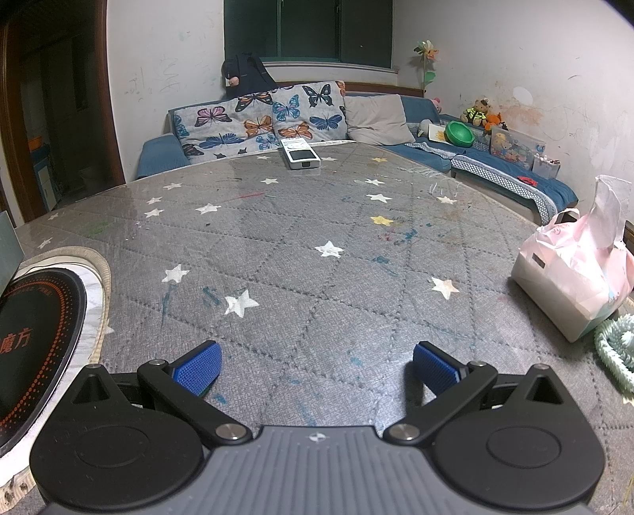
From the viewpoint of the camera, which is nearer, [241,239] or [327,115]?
[241,239]

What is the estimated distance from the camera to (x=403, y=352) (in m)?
0.152

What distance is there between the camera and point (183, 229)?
0.263 metres

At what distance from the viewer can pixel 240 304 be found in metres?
0.182

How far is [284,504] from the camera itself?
0.034 metres

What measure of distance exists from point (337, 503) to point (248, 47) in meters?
2.950

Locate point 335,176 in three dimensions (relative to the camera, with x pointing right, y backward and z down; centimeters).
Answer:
(2.5, -37.9, -12.9)

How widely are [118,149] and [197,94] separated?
0.635 meters

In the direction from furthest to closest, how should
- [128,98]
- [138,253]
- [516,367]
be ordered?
[128,98] > [138,253] > [516,367]

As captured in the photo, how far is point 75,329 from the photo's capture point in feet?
0.525

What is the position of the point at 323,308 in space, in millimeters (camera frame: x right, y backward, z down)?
(4, -180, 22)

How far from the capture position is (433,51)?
216.7cm

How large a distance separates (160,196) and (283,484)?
375 millimetres

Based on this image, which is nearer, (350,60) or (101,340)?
(101,340)

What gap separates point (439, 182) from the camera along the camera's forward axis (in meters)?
0.374

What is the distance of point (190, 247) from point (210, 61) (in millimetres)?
1940

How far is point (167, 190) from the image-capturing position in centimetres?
34.4
